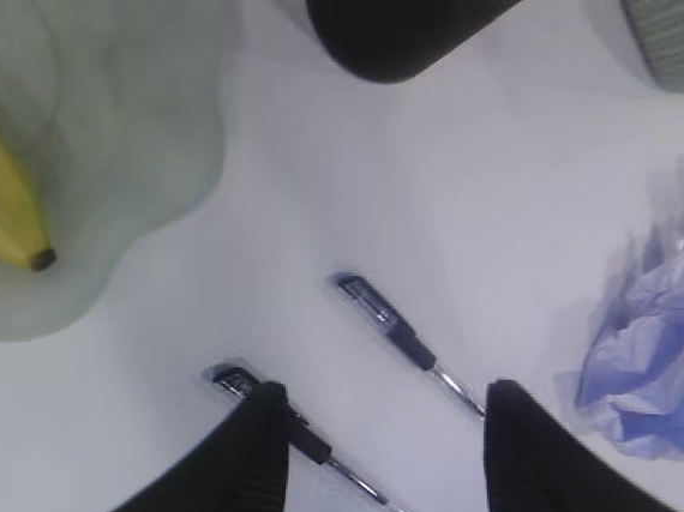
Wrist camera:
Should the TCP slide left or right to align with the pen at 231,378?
left
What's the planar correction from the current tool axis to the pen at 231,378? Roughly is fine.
left by 3 inches and down by 3 inches
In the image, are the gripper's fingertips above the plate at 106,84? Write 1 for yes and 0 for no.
0
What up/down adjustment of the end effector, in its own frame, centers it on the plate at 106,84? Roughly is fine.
up by 2 inches
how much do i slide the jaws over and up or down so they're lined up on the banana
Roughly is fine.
left by 5 inches and up by 0 inches
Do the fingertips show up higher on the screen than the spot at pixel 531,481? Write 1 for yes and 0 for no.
1
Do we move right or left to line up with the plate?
left
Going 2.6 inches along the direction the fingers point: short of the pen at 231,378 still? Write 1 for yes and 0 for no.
1
